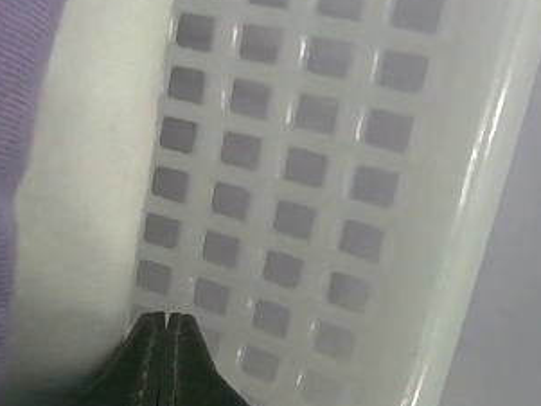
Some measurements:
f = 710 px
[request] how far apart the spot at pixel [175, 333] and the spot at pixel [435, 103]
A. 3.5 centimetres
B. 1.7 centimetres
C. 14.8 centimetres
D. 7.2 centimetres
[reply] D. 7.2 centimetres
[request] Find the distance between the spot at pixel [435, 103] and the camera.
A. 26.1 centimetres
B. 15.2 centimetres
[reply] B. 15.2 centimetres
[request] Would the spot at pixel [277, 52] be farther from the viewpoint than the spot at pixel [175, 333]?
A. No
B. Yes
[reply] B. Yes
